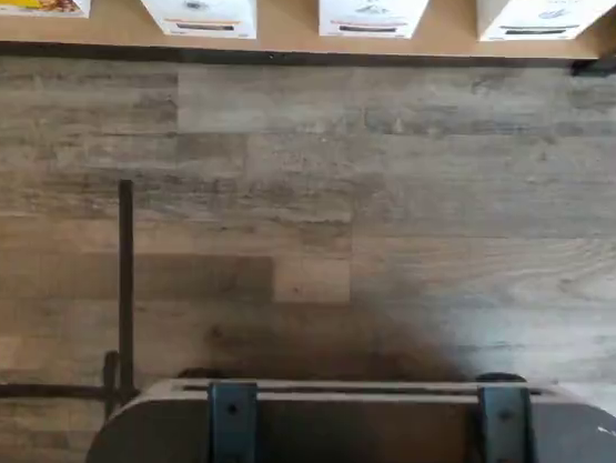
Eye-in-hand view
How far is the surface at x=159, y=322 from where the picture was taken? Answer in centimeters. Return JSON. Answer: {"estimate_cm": 93.3}
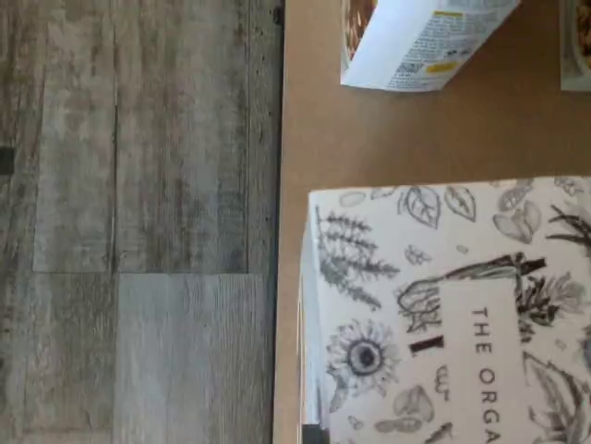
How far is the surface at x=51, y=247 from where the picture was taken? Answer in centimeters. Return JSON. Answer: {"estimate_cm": 35.7}
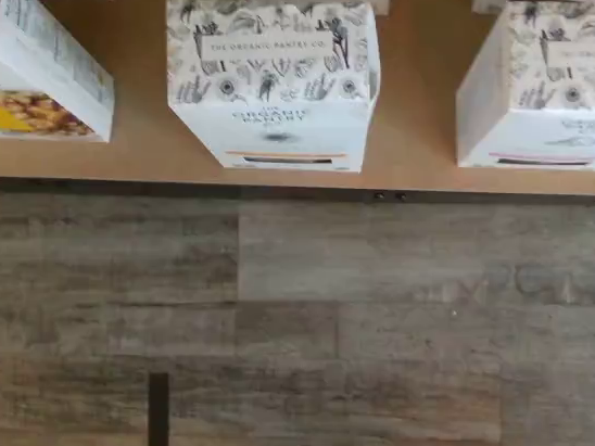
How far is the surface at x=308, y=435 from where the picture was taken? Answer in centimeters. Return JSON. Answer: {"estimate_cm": 60.3}
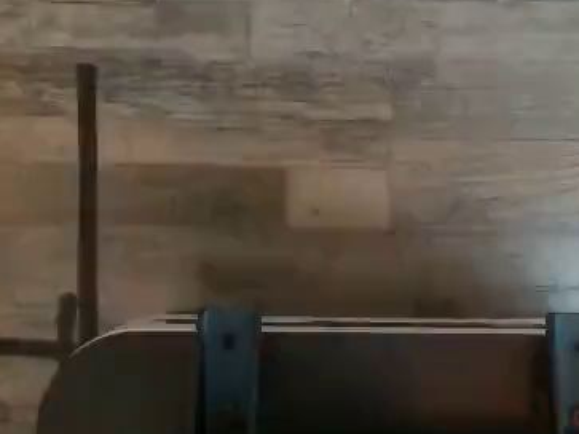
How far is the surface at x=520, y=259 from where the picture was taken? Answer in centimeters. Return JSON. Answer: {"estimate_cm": 97.7}
